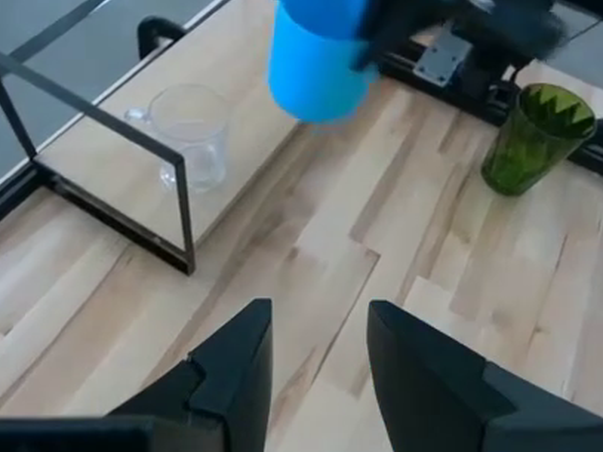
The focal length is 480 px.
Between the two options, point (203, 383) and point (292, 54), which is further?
point (292, 54)

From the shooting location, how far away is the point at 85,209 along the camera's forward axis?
54.9cm

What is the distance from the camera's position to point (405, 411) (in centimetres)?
8.4

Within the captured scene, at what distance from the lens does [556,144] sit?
0.55 meters

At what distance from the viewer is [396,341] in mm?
85

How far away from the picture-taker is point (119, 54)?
1996 millimetres

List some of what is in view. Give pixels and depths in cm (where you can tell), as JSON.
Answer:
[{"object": "clear cup", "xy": [188, 134]}, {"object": "shelf board", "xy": [97, 157], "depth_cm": 52.5}]

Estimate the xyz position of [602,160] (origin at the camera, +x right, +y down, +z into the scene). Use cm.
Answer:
(41.5, -9.0, 68.2)

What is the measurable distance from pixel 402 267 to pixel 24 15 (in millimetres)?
2186

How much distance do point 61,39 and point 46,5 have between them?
8.88 inches

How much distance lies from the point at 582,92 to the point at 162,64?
0.65 meters

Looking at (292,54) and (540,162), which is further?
(540,162)

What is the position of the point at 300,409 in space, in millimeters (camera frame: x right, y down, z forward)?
(-2, 176, 456)

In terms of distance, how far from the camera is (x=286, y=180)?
0.60 m

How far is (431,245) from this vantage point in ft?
1.91

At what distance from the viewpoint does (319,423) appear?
452 mm

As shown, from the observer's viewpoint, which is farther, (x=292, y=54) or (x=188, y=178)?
(x=188, y=178)

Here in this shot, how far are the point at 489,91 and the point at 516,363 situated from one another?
39.3cm
